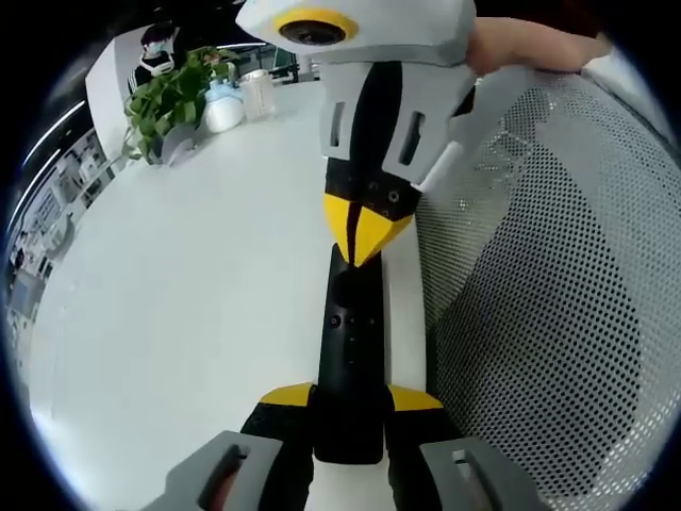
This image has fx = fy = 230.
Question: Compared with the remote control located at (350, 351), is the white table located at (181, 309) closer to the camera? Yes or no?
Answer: no

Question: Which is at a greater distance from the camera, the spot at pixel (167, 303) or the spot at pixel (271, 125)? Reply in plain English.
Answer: Of the spot at pixel (167, 303) and the spot at pixel (271, 125), the more remote from the camera is the spot at pixel (271, 125).

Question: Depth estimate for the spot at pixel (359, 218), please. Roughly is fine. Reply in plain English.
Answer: The distance between the lens and the spot at pixel (359, 218) is 14 cm.

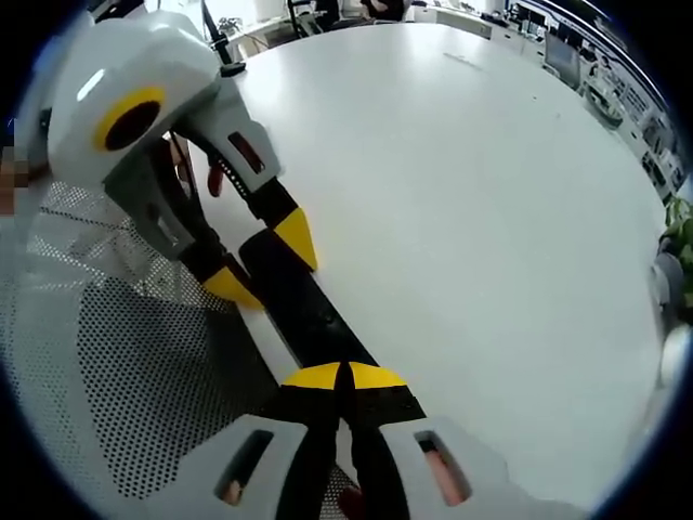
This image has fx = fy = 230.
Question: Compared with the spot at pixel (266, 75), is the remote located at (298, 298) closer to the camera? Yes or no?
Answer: yes

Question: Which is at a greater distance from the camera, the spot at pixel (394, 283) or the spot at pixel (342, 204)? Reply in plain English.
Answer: Of the spot at pixel (394, 283) and the spot at pixel (342, 204), the more remote from the camera is the spot at pixel (342, 204).

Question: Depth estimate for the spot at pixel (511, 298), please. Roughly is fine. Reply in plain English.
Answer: The distance between the lens and the spot at pixel (511, 298) is 14 cm.

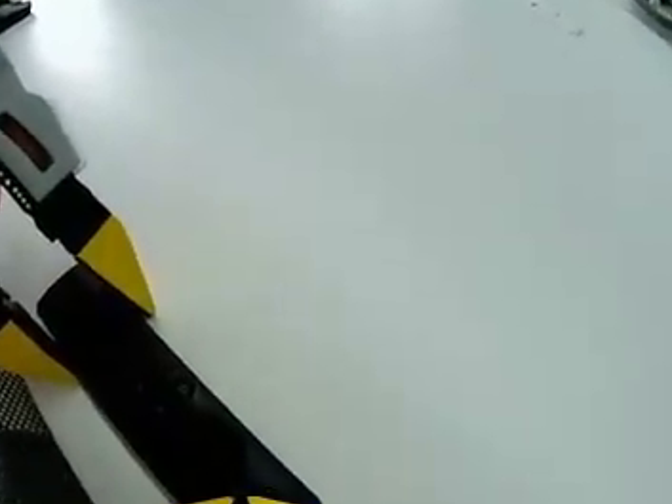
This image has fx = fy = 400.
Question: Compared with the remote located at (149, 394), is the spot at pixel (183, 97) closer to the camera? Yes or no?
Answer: no

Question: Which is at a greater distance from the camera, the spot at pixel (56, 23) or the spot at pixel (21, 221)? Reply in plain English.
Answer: Of the spot at pixel (56, 23) and the spot at pixel (21, 221), the more remote from the camera is the spot at pixel (56, 23).

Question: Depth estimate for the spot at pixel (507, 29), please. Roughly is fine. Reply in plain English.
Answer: The distance between the lens and the spot at pixel (507, 29) is 33 cm.

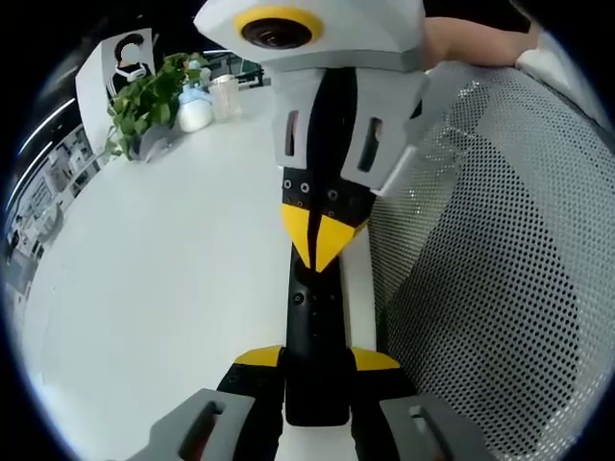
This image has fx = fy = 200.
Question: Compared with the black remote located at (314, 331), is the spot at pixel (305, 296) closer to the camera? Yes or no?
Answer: no

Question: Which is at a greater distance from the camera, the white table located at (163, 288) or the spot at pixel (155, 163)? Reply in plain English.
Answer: Of the white table located at (163, 288) and the spot at pixel (155, 163), the more remote from the camera is the spot at pixel (155, 163).

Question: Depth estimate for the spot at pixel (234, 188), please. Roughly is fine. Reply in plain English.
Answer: The distance between the lens and the spot at pixel (234, 188) is 26 cm.

